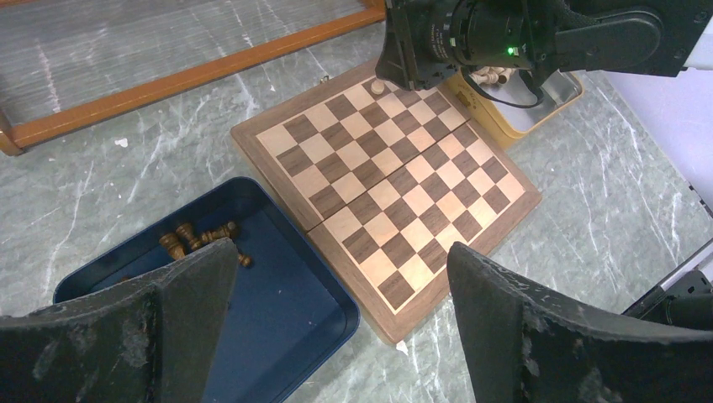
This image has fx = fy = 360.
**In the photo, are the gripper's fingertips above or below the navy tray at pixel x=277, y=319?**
Above.

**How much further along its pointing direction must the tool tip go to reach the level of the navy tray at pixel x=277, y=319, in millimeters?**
Approx. 56 millimeters.

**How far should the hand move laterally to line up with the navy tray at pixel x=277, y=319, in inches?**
2.8 inches left.

